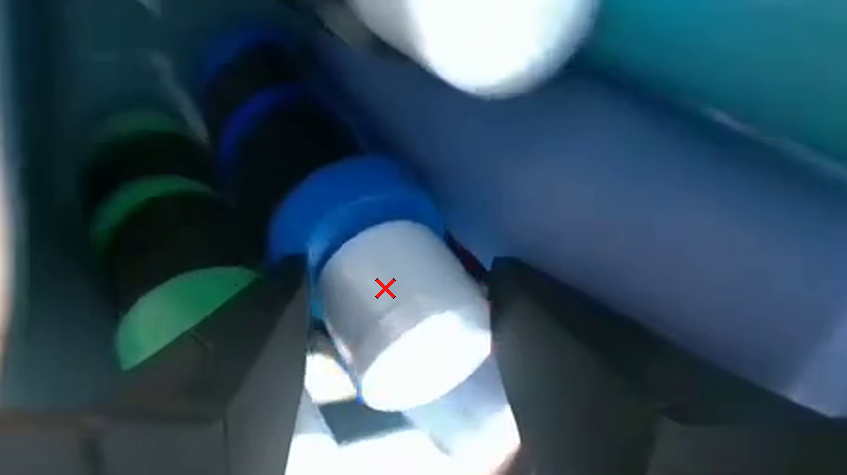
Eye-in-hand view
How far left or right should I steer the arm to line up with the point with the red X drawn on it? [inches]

0.2 in left

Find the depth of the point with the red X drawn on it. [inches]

3.7 in

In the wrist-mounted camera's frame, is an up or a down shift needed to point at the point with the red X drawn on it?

up

